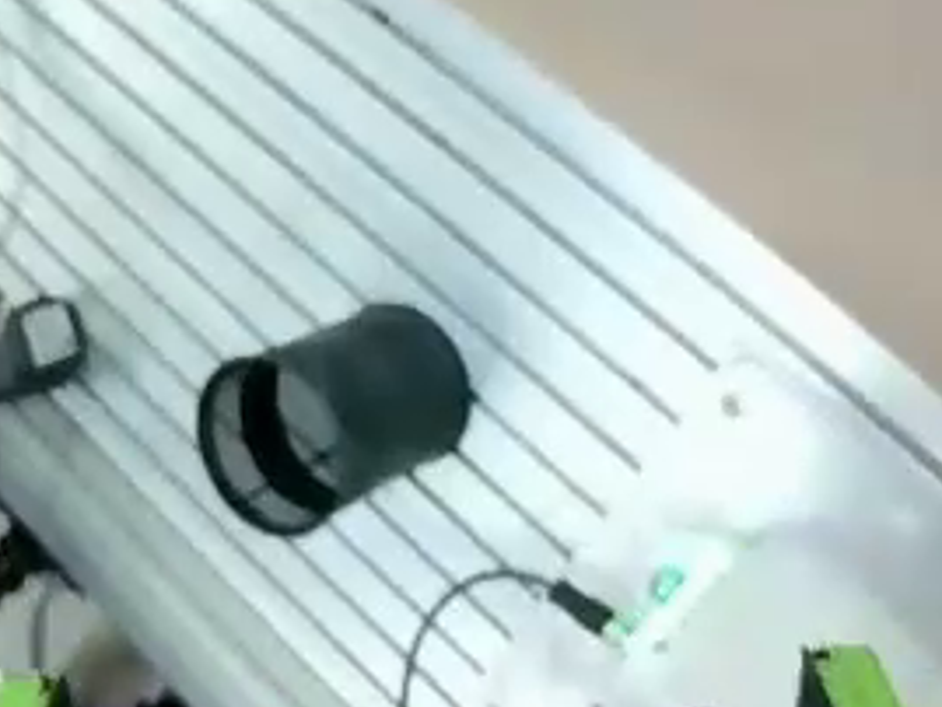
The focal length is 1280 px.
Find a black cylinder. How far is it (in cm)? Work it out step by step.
Pixel: (316, 418)
Endpoints: (208, 471), (465, 367)
Apparent size = sqrt((465 - 208)^2 + (471 - 367)^2) = 277 px
True size: about 12.4 cm
Distance = focal length * true size / apparent size = 1280 * 12.4 / 277 = 57.3 cm
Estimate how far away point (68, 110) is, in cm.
69.2
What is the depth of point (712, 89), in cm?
33.7
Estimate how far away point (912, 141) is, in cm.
30.6
